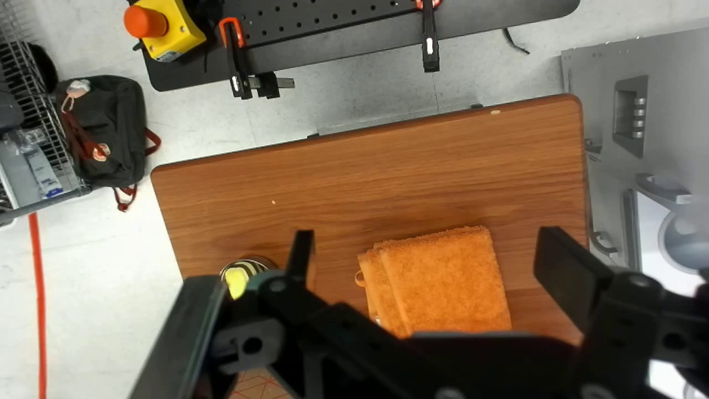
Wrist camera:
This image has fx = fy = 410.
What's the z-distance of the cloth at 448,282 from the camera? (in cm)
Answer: 54.0 centimeters
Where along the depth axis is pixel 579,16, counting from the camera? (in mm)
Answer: 1083 millimeters
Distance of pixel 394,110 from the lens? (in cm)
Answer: 123.9 centimeters
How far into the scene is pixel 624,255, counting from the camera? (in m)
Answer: 0.911 meters
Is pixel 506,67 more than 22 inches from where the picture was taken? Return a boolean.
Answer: True
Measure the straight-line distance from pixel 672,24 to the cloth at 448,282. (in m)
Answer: 1.024 meters
